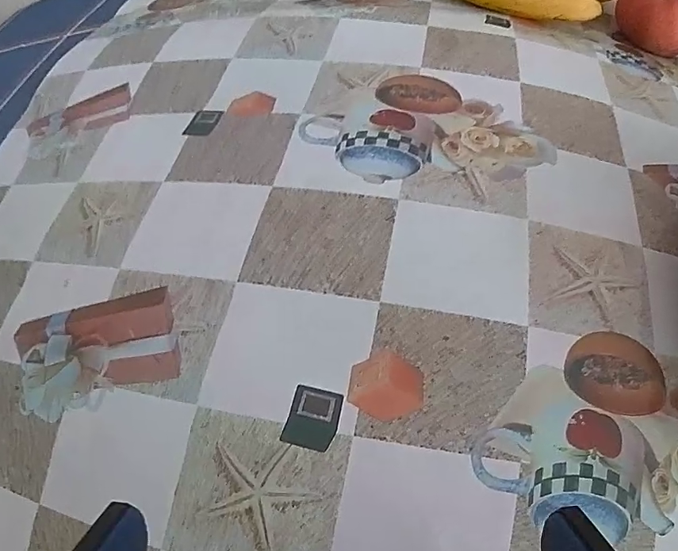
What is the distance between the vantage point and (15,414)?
7.63 inches

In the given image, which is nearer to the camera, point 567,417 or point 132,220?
point 567,417

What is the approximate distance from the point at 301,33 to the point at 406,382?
0.28 m

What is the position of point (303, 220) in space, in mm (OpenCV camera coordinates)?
(-17, -27, 241)

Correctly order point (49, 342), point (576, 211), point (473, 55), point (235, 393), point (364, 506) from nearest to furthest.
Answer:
point (364, 506)
point (235, 393)
point (49, 342)
point (576, 211)
point (473, 55)

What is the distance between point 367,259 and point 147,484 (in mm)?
138

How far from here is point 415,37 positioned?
0.33 m

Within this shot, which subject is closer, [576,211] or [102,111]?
[576,211]

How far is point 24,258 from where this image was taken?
0.810 feet

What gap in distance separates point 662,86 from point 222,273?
0.35 metres

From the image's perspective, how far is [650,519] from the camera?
0.15 metres

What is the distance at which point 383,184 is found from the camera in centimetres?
25.1

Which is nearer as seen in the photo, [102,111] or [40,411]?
[40,411]

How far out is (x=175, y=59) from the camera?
33.7cm

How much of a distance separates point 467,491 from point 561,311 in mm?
94

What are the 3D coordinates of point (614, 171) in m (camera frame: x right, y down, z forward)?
(0.160, -0.068, 0.252)

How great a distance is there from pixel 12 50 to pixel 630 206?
2.028 feet

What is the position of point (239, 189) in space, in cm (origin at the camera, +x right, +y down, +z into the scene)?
(-5.3, -4.7, 25.6)

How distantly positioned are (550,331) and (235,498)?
5.92 inches

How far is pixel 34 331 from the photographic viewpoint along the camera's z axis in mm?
218

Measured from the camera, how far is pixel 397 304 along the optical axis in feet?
0.69

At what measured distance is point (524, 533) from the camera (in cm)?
15.4

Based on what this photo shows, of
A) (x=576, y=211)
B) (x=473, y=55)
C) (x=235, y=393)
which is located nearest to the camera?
(x=235, y=393)
